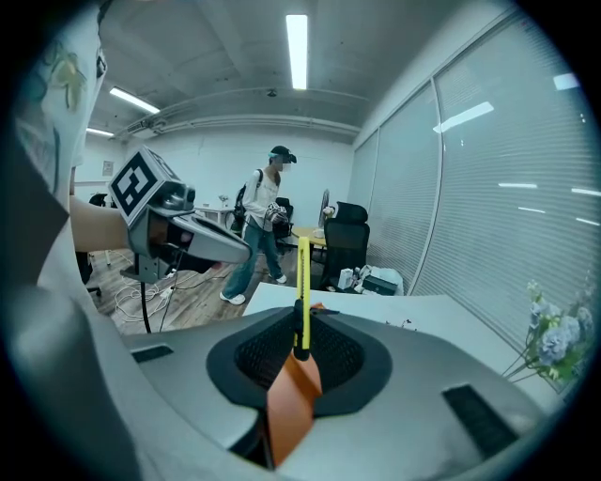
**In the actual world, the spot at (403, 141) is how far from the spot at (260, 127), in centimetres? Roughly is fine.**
Straight line: 306 cm.

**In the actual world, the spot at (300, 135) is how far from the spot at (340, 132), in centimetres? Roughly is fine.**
Straight line: 90 cm.

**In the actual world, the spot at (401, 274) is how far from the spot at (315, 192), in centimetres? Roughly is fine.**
Straight line: 250 cm.

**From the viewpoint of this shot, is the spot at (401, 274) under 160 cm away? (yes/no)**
Yes

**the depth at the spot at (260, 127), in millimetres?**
The spot at (260, 127) sits about 2763 mm away.

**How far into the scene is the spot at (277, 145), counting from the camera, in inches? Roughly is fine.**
Depth: 113 in.

